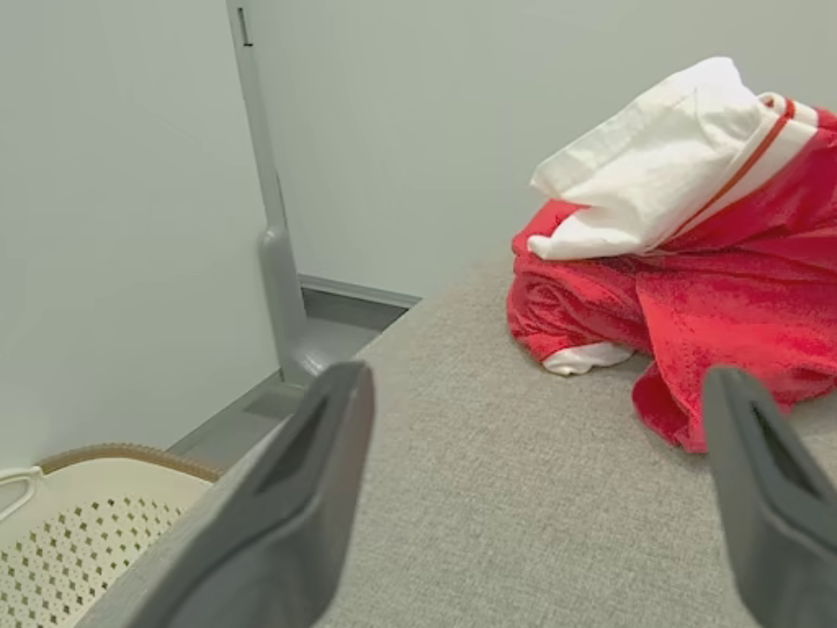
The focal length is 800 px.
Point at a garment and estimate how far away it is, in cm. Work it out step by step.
Pixel: (759, 262)
Edge pixels: (642, 418), (820, 110)
Apparent size = sqrt((820 - 642)**2 + (418 - 110)**2) = 356 px
Real size ~ 13.9 cm
Depth = focal length * real size / apparent size = 800 * 13.9 / 356 = 31.2 cm
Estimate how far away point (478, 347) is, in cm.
41.5
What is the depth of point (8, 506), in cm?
62.8
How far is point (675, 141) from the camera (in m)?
0.33
